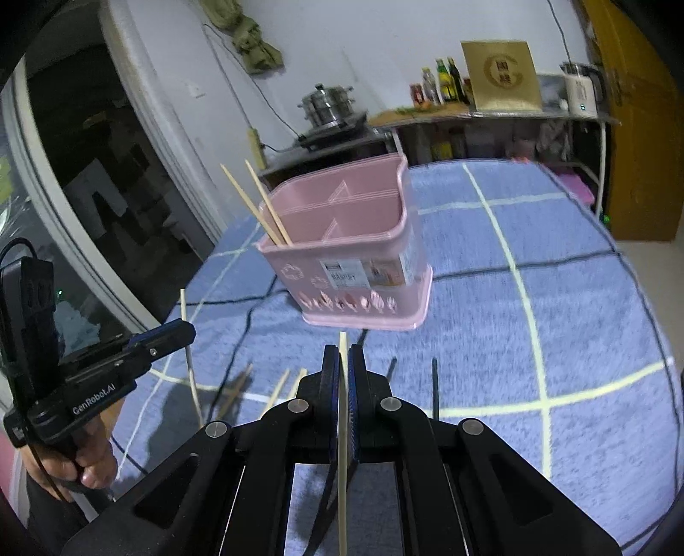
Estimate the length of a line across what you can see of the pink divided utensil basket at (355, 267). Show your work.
True size ~ 17.4 cm
Edge pixels: (324, 170), (360, 328)
Size in pixels = sqrt((360 - 324)**2 + (328 - 170)**2) = 162 px
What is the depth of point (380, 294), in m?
0.236
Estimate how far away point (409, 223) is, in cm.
20.5
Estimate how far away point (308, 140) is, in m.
1.105
